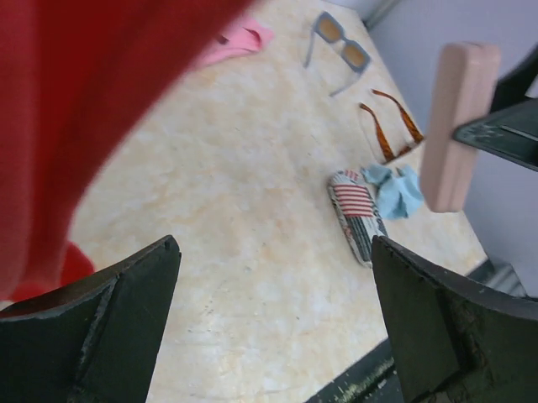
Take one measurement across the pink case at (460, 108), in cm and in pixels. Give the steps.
Actual size ~ 15.6 cm
Opposite edges: (442, 211), (472, 43)
Size in the image = sqrt((472 - 442)**2 + (211 - 43)**2) = 171 px
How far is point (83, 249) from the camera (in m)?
0.313
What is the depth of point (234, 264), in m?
0.394
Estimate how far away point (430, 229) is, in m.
0.652
